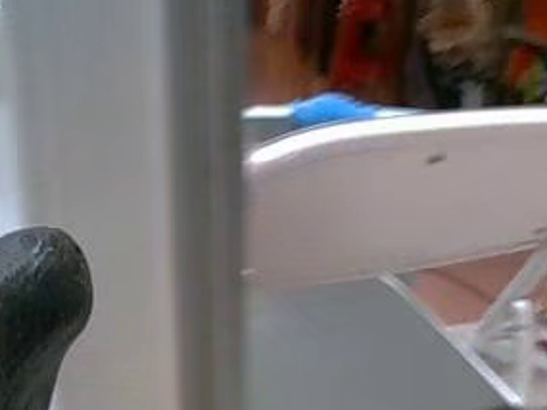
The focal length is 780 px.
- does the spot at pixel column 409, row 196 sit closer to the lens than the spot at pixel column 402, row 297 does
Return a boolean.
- true
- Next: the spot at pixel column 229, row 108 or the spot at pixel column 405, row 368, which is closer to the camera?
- I'd say the spot at pixel column 229, row 108.
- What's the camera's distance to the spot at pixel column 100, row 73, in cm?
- Close to 41.9 centimeters.
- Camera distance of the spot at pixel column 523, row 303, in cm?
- 87.2 centimeters from the camera.
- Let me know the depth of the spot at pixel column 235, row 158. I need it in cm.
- Estimated at 44.8 centimeters.
